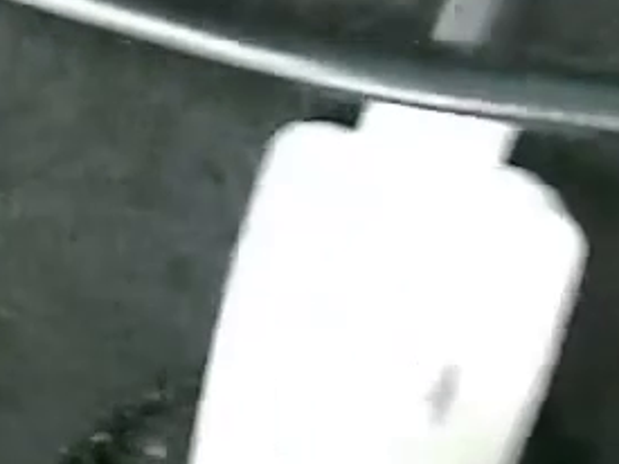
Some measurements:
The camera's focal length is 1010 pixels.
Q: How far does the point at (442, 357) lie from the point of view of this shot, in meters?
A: 0.106 m
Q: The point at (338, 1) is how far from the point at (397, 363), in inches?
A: 1.5 in
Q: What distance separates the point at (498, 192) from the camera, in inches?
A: 4.0 in
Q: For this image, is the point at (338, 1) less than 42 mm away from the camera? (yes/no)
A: No
